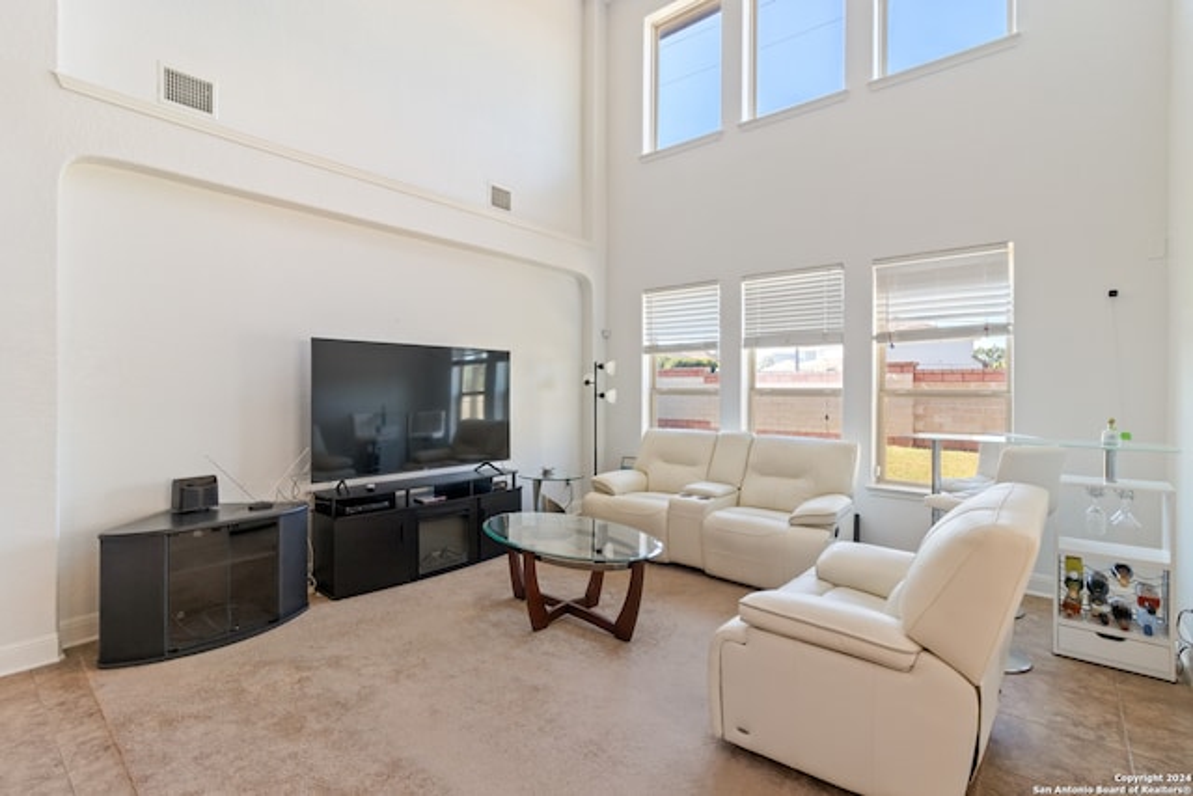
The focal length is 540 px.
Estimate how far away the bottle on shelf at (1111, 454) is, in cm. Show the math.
Edges: (1111, 417), (1111, 483)
True size: about 32.4 cm
Size in the image = 483 - 417 = 66 px
Depth = focal length * true size / size in the image = 540 * 32.4 / 66 = 265.1 cm
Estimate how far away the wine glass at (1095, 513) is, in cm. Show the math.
Edges: (1095, 486), (1095, 535)
True size: about 24.7 cm
Size in the image = 535 - 486 = 49 px
Depth = focal length * true size / size in the image = 540 * 24.7 / 49 = 272.2 cm
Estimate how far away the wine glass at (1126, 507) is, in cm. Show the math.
Edges: (1125, 489), (1125, 528)
True size: about 19.4 cm
Size in the image = 528 - 489 = 39 px
Depth = focal length * true size / size in the image = 540 * 19.4 / 39 = 268.6 cm
